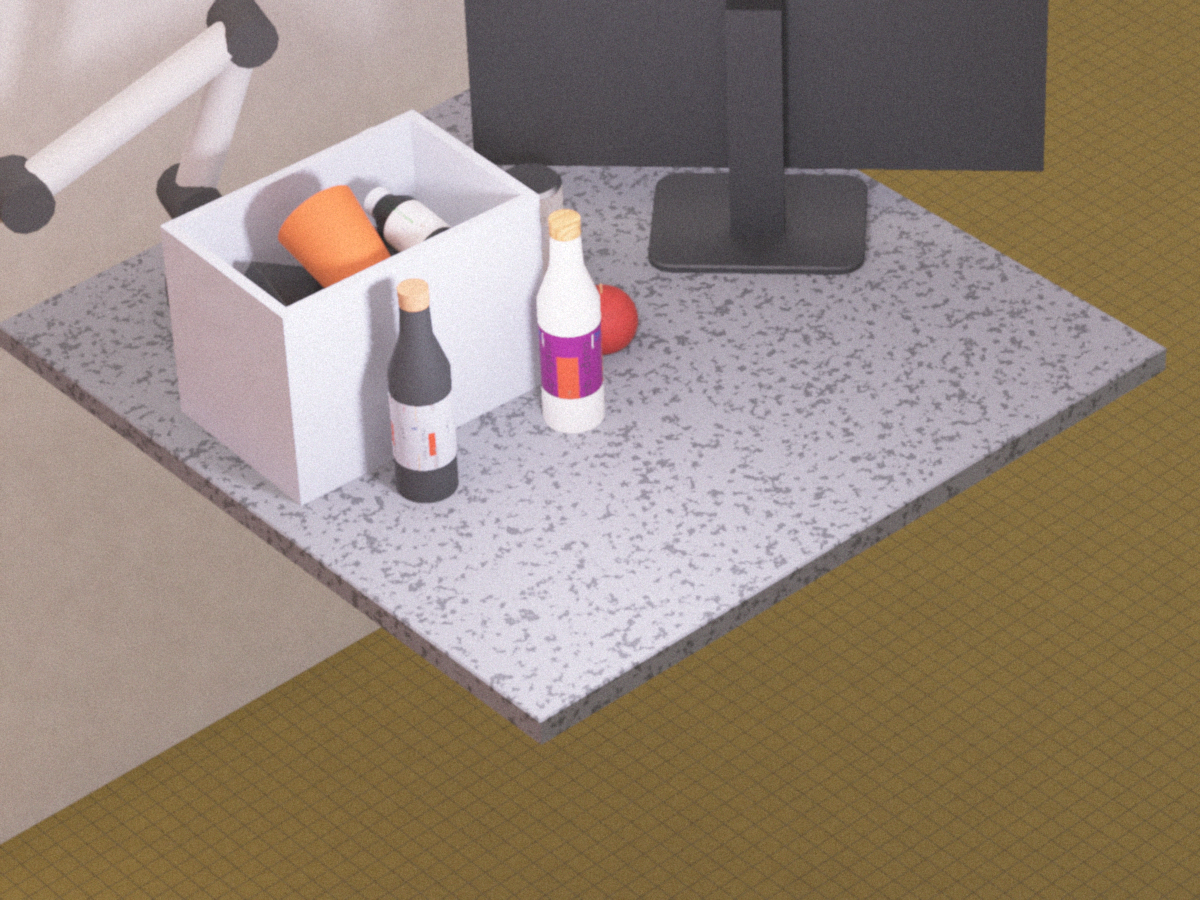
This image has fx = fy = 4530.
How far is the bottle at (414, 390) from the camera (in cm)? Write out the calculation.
Real size ≈ 5.9 cm
Endpoints: (389, 393), (452, 388)
Size in pixels = √((452 − 389)² + (393 − 388)²) = 63 px
Distance from the camera = focal length × real size ÷ size in pixels = 4530 × 5.9 ÷ 63 = 424.2 cm
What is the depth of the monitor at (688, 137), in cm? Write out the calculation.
Real size ≈ 57.7 cm
Endpoints: (473, 137), (1044, 137)
Size in pixels = 1044 − 473 = 571 px
Distance from the camera = focal length × real size ÷ size in pixels = 4530 × 57.7 ÷ 571 = 457.8 cm
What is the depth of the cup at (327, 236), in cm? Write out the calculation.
Real size ≈ 8.4 cm
Endpoints: (306, 200), (351, 275)
Size in pixels = √((351 − 306)² + (275 − 200)²) = 87 px
Distance from the camera = focal length × real size ÷ size in pixels = 4530 × 8.4 ÷ 87 = 437.4 cm
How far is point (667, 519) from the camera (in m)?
4.27
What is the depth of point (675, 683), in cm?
545.2
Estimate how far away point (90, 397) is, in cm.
446.9
